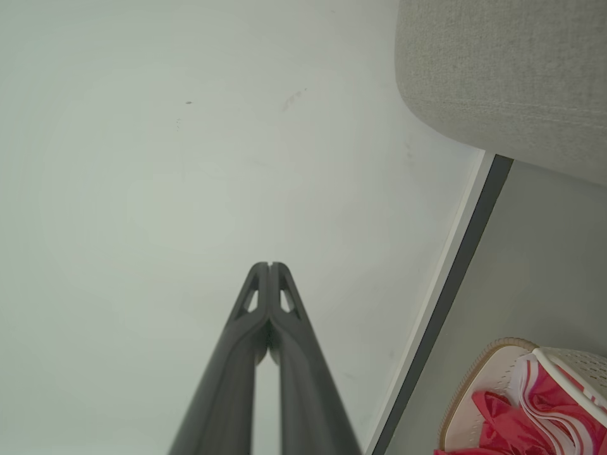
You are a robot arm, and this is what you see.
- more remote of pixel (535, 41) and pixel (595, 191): Pixel (595, 191).
